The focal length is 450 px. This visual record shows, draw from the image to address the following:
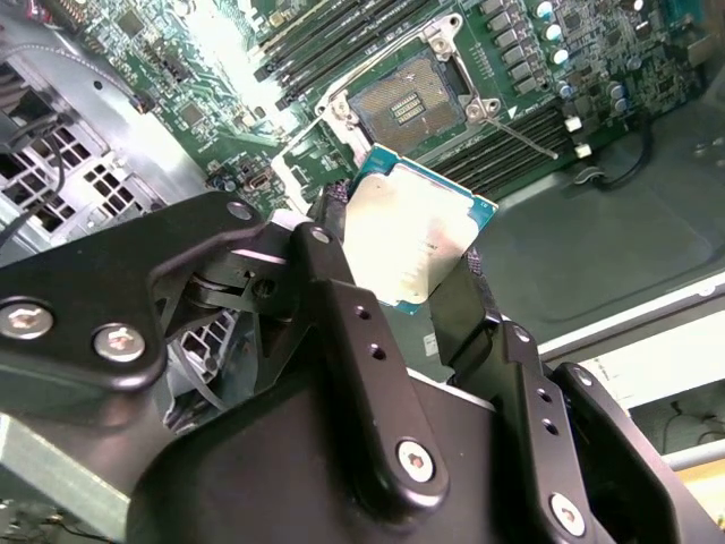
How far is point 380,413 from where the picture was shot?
68mm

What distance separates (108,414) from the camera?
6.1cm

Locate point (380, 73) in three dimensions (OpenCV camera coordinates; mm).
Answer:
(11, -120, 273)

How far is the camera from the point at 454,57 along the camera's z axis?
0.27 metres

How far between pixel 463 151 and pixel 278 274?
225 millimetres

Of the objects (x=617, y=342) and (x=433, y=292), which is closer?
(x=433, y=292)

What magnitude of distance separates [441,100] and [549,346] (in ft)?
0.55

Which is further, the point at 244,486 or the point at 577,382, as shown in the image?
the point at 577,382

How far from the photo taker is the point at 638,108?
28.2 cm

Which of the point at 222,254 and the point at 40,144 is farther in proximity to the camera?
the point at 40,144

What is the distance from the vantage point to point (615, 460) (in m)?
0.10

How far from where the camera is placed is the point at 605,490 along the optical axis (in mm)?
95

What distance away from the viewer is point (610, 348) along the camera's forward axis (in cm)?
19.7

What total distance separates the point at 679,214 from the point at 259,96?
0.814ft

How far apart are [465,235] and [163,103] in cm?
23.6

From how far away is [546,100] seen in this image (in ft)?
0.92

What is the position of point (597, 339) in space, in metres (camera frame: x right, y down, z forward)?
(0.103, 0.031, 0.195)

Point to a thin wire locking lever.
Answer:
[527, 136]
